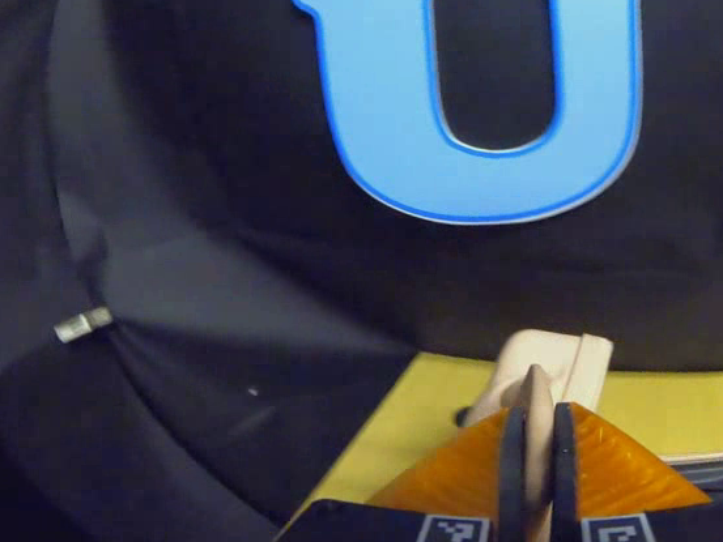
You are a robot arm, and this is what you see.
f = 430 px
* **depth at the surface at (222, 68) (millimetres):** 414
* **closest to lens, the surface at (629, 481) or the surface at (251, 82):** surface at (629, 481)
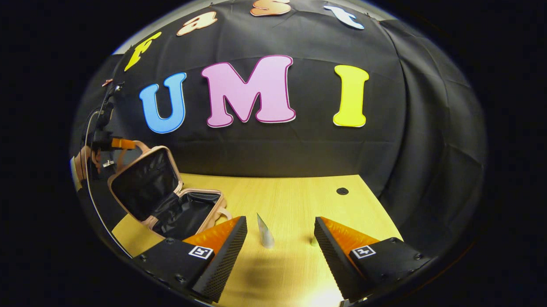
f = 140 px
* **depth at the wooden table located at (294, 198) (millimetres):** 558
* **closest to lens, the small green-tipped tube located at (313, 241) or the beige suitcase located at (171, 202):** small green-tipped tube
